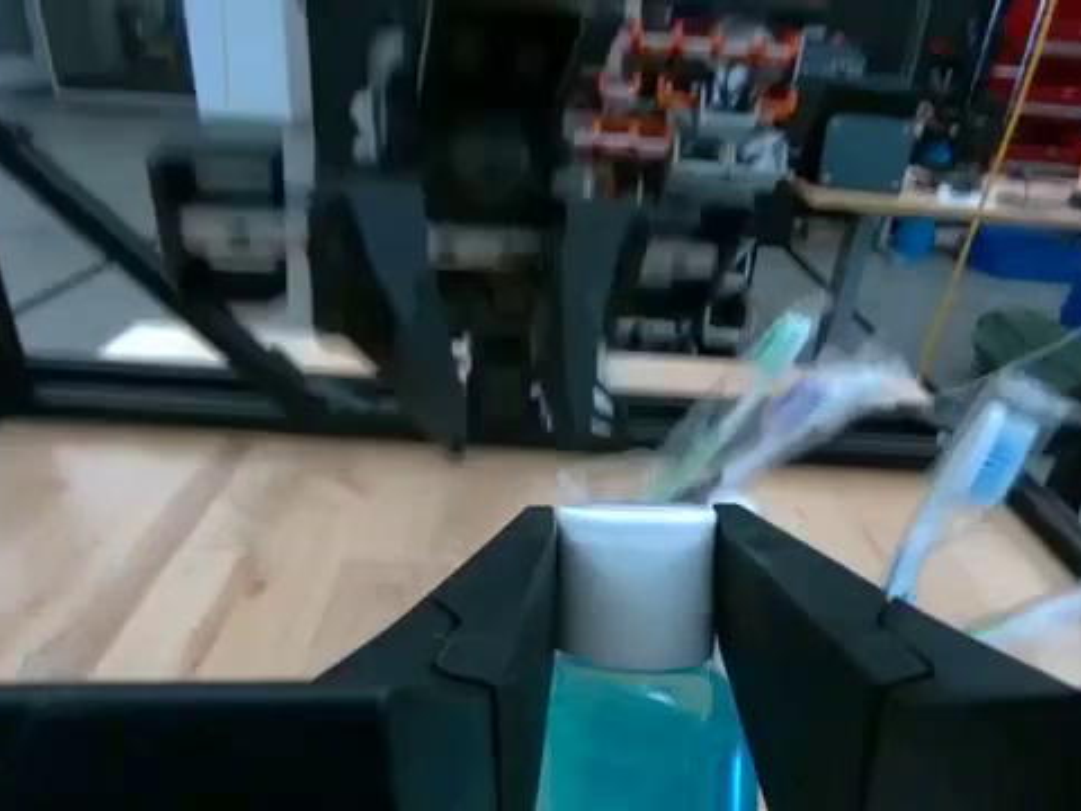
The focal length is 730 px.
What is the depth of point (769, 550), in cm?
8.7
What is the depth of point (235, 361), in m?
0.496
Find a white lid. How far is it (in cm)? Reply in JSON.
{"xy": [638, 548], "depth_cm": 9.3}
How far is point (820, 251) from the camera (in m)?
3.688
